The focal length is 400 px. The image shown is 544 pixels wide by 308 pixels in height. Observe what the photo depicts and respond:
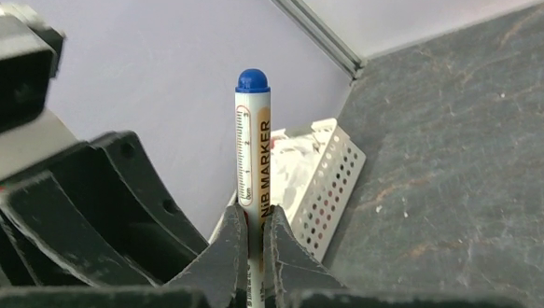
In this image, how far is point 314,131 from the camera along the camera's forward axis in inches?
25.03

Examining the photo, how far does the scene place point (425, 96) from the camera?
60.9 cm

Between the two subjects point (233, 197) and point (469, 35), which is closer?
point (469, 35)

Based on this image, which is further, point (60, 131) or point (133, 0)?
point (133, 0)

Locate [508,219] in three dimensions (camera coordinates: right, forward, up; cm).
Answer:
(23.4, 40.1, -6.5)

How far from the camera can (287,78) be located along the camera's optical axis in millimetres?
799

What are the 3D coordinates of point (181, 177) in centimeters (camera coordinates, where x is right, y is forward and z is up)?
(-15.4, 67.8, -4.1)

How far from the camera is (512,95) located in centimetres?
48.6

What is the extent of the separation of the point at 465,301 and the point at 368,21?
786mm

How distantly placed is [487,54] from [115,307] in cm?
62.6

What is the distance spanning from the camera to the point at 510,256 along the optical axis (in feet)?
1.242

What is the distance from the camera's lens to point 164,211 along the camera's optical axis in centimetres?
18.3

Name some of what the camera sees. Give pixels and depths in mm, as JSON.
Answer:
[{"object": "white pen", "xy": [252, 139], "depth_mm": 137}]

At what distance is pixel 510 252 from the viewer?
380mm

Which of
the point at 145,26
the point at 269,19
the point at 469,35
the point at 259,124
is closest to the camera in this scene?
the point at 259,124

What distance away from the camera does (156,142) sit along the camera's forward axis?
2.158 feet

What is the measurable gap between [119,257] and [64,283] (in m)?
0.025

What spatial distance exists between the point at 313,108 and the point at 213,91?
22.2 cm
